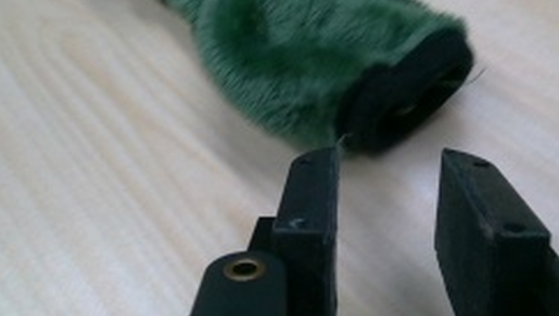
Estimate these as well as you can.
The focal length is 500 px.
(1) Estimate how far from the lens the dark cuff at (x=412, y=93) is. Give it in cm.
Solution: 12.5 centimetres
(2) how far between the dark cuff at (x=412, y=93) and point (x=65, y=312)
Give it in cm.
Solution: 10.8 centimetres
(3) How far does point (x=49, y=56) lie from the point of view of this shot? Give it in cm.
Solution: 19.1 centimetres
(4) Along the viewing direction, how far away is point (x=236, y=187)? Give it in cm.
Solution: 14.8 centimetres
